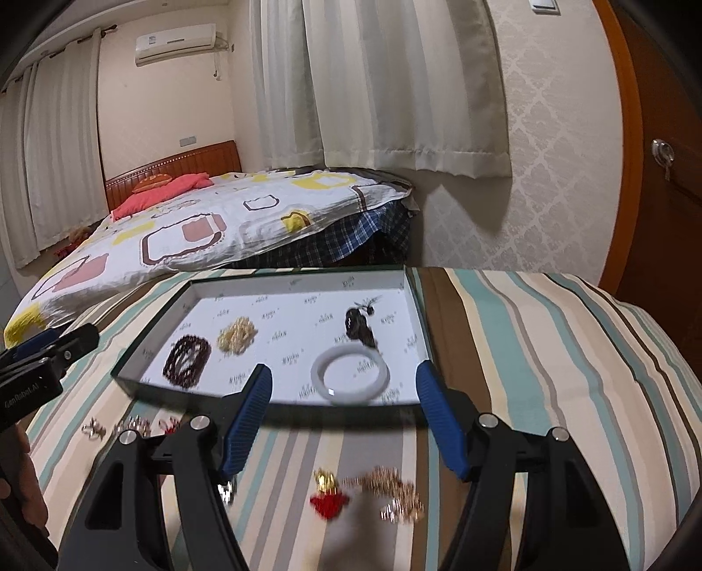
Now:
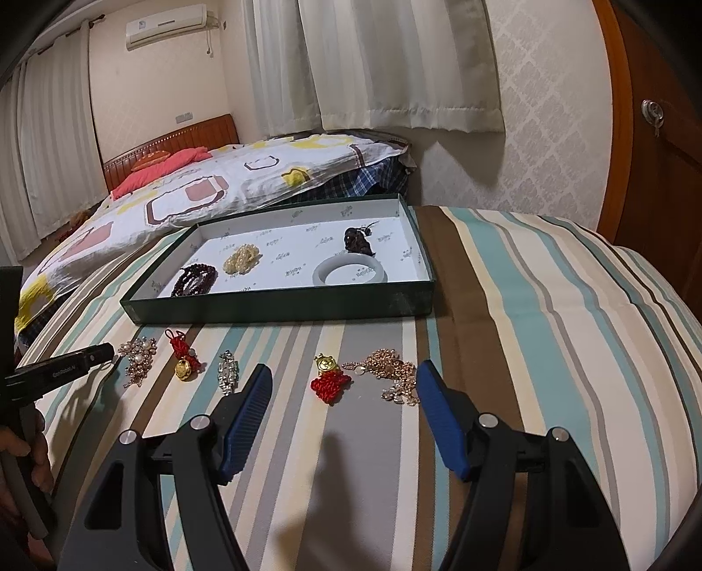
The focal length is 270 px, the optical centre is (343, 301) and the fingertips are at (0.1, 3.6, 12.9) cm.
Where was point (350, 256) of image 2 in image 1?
[351, 345]
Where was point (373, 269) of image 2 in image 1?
[375, 363]
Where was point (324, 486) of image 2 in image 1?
out of view
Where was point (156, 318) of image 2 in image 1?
[148, 395]
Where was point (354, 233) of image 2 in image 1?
[356, 315]
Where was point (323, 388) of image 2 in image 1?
[322, 505]
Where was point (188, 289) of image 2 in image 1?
[180, 365]
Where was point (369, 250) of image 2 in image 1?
[371, 340]
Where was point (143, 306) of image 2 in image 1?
[134, 383]
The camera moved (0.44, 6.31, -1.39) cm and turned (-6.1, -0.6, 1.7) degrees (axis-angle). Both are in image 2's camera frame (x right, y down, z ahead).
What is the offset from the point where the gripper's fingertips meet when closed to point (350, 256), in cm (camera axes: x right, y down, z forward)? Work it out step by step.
In image 1: (351, 345)
Lens distortion: small
Without the rotation = (351, 345) rotated by (6.1, 0.6, -1.7) degrees = (355, 316)
Disparity in y = 316 − 256 = 60 px
Pixels from centre = 316 − 301 = 15 px
Depth = (focal length × move down − pixels from centre × move ahead) / disparity = (270 × 6.31 − 15 × (-1.39)) / 60 = (1703.7 − (-20.85)) / 60 = 1724.55 / 60 = 28.7 cm
Right of the camera = (x − centre x) × depth / focal length = (350 − 343) × 28.7 / 270 = 0.7 cm
Down from the camera = (y − centre y) × depth / focal length = (256 − 301) × 28.7 / 270 = -4.8 cm
From the fingertips = (right, down, depth) − fingertips = (0.7, -4.8, 28.7) − (0.1, 3.6, 12.9) = (0.6, -8.4, 15.8) cm
Would closing now pinch that exact spot? no
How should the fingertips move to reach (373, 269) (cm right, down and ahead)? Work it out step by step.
In image 1: (375, 363)
Lens distortion: small
Without the rotation = (375, 363) rotated by (6.1, 0.6, -1.7) degrees = (379, 332)
Disparity in y = 332 − 269 = 63 px
Pixels from centre = 332 − 301 = 31 px
Depth = (focal length × move down − pixels from centre × move ahead) / disparity = (270 × 6.31 − 31 × (-1.39)) / 63 = (1703.7 − (-43.09)) / 63 = 1746.79 / 63 = 27.7 cm
Right of the camera = (x − centre x) × depth / focal length = (373 − 343) × 27.7 / 270 = 3.1 cm
Down from the camera = (y − centre y) × depth / focal length = (269 − 301) × 27.7 / 270 = -3.3 cm
From the fingertips = (right, down, depth) − fingertips = (3.1, -3.3, 27.7) − (0.1, 3.6, 12.9) = (3.0, -6.9, 14.8) cm
Would closing now pinch that exact spot? no
